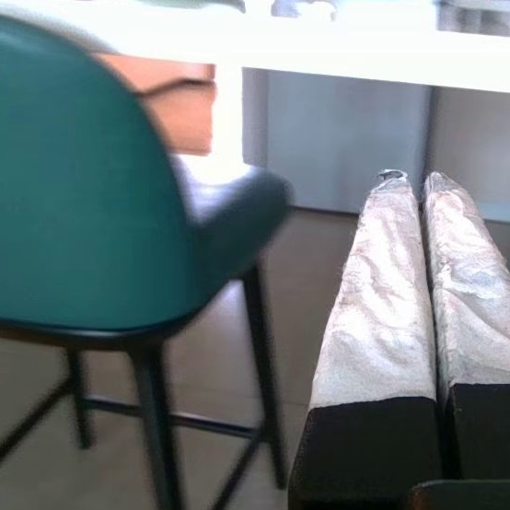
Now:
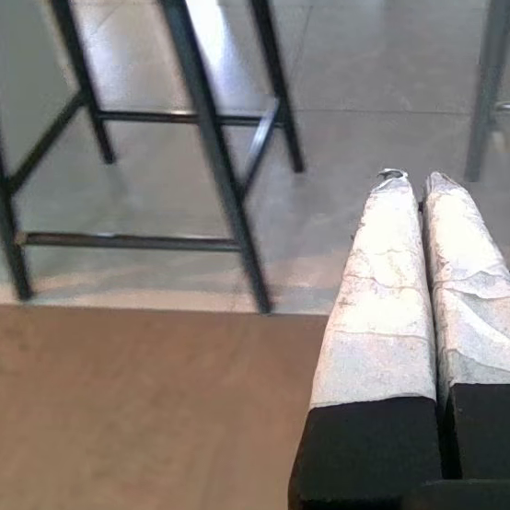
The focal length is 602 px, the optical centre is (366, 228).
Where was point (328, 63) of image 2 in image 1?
hidden
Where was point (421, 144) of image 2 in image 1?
hidden
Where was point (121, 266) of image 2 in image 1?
out of view
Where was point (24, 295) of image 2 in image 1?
out of view
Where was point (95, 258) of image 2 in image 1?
out of view
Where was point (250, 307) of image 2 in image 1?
out of view
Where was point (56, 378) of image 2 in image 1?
out of view
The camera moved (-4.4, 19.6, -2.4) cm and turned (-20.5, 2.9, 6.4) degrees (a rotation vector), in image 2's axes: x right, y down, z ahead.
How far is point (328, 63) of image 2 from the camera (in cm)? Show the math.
Same point in image 1: hidden, so can't triangulate
Depth by eye ≈ 157.2 cm
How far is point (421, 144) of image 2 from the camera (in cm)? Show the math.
Same point in image 1: hidden, so can't triangulate
Depth by eye ≈ 131.1 cm
